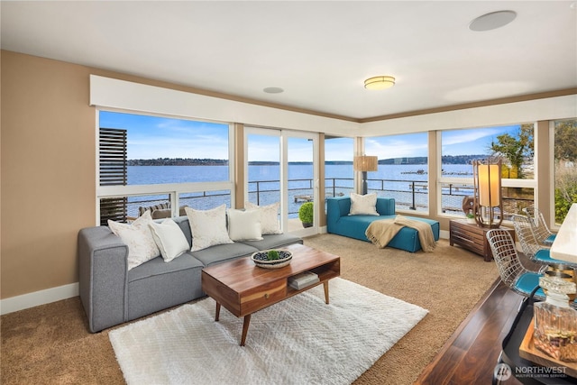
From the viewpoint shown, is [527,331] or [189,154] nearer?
[527,331]

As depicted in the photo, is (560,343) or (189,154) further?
(189,154)

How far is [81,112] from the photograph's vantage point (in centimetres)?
317

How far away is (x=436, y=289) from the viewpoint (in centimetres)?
320

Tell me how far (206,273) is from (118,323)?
0.87 metres

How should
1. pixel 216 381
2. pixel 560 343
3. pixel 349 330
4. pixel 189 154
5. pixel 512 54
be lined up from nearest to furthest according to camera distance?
1. pixel 560 343
2. pixel 216 381
3. pixel 349 330
4. pixel 512 54
5. pixel 189 154

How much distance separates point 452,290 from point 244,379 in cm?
247

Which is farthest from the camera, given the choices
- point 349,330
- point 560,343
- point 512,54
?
point 512,54

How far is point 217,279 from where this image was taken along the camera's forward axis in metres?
2.36

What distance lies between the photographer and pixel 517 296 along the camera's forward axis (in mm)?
2744

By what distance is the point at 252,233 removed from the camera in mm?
3748

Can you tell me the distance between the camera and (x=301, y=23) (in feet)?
7.55

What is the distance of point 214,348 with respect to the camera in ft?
7.14

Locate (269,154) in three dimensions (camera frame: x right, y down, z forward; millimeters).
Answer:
(-346, -677, 5152)

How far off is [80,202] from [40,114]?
0.96 metres

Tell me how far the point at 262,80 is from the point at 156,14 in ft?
5.60

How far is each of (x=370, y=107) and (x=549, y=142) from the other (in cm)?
276

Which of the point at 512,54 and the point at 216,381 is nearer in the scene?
the point at 216,381

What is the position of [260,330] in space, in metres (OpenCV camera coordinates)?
(-0.24, 1.16, 2.42)

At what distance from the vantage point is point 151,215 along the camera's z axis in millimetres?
3480

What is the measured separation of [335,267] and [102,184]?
9.37 feet

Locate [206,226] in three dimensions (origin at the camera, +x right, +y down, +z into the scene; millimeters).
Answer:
(-985, 409, 3443)

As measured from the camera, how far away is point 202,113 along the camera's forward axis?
4.05m
